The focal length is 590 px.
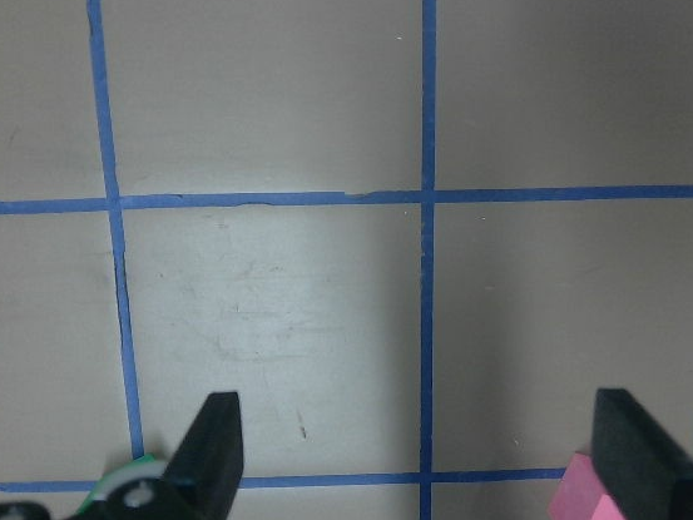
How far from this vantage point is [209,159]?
44.2 centimetres

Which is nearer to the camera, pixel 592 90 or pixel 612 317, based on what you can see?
pixel 592 90

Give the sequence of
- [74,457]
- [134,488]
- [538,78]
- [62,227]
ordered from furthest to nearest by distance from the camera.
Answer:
[74,457]
[62,227]
[538,78]
[134,488]

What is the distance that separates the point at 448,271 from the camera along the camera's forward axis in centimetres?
45.6

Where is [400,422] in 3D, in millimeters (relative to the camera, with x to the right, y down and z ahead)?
(45, 135, 483)

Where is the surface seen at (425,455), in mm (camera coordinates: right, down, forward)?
(66, 164, 488)

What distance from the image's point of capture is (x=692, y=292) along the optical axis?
1.496ft

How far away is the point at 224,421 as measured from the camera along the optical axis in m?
0.13

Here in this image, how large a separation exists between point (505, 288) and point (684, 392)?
0.587 ft

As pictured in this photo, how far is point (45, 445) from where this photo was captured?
492 millimetres

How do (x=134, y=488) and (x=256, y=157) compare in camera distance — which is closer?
(x=134, y=488)

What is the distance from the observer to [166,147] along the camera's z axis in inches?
17.35

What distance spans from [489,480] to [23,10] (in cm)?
50.9

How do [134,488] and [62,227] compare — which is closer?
[134,488]

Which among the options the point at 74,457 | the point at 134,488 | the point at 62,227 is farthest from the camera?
the point at 74,457

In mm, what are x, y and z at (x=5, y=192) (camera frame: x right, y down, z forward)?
(-254, -51, 449)

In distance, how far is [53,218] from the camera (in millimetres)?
453

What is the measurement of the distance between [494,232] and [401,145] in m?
0.10

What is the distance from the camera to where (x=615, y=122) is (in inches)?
16.94

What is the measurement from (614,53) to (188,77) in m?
0.31

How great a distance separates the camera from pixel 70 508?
0.50 metres

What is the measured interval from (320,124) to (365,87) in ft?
0.14

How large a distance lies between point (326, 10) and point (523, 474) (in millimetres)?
402
